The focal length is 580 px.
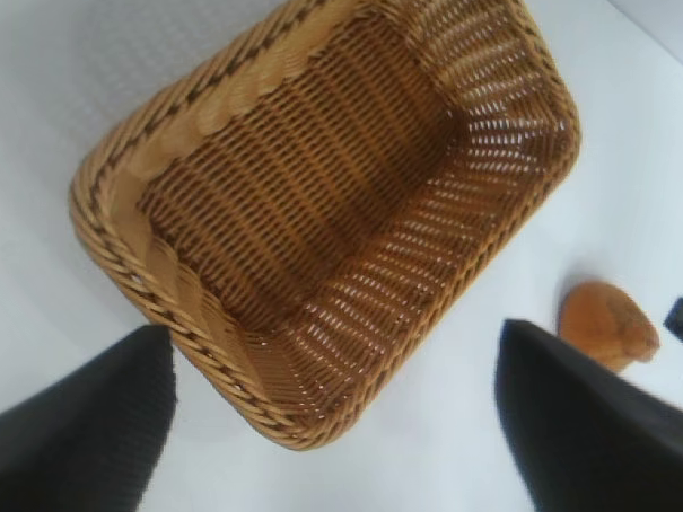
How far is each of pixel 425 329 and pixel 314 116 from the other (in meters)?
0.152

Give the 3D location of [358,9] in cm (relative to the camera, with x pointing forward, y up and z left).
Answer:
(37.5, 16.0, -1.1)

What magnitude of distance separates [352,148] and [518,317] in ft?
0.748

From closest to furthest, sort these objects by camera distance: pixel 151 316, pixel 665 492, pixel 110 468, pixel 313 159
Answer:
1. pixel 665 492
2. pixel 110 468
3. pixel 151 316
4. pixel 313 159

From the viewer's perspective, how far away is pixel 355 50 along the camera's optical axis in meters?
0.382

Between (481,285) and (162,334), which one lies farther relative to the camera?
(481,285)

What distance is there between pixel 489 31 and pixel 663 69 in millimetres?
308

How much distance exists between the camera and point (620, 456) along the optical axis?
0.252ft

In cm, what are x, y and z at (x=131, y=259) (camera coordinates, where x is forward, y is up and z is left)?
(24.6, -0.2, 8.8)

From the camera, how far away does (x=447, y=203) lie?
0.402 meters

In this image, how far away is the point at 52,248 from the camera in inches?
12.58

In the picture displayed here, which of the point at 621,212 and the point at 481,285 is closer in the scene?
the point at 481,285

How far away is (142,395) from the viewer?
10.6 cm

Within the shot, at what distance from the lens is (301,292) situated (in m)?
0.381

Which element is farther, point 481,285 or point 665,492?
point 481,285

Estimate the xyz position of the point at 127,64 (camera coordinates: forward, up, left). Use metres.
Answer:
(0.330, 0.109, 0.121)

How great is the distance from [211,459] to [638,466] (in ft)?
1.132

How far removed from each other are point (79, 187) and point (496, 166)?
10.95 inches

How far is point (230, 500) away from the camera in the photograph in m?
0.389

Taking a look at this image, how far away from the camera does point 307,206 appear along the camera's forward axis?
37.8 centimetres

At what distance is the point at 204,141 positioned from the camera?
0.339 m

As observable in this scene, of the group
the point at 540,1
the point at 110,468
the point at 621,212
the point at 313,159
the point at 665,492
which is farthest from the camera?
the point at 621,212

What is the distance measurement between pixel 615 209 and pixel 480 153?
212 mm
